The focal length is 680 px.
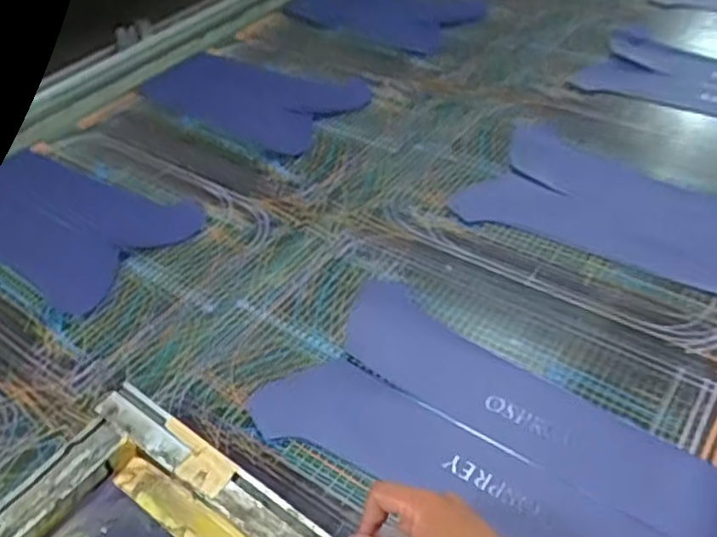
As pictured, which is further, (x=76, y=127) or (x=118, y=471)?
(x=76, y=127)

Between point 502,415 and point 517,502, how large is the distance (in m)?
0.091

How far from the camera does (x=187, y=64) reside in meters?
1.256

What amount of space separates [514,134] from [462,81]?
0.596 feet

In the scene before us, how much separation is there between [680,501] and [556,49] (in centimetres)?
80.4

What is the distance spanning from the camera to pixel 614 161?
0.935 metres

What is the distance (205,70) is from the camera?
48.99 inches

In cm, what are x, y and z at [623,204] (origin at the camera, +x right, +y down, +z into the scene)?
(35.4, -8.6, 90.9)

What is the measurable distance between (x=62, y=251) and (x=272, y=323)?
331 mm

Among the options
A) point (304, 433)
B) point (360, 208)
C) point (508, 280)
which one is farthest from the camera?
point (360, 208)

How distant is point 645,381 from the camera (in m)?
0.692

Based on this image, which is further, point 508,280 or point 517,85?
point 517,85

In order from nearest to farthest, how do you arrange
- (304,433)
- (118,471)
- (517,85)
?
(118,471) → (304,433) → (517,85)

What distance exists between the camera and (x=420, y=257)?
845mm

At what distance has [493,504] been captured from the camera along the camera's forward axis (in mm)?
614

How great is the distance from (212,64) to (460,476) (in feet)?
3.030

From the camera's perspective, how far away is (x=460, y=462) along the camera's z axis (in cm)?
63.7

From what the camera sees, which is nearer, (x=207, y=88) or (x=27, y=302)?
(x=27, y=302)

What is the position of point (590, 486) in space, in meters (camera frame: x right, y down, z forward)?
(0.208, 0.195, 0.611)

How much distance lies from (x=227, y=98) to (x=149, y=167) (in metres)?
0.191

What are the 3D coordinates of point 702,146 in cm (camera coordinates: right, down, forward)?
(48.9, -17.3, 96.8)

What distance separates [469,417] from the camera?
0.673 m

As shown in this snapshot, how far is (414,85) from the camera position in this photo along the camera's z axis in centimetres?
114.8
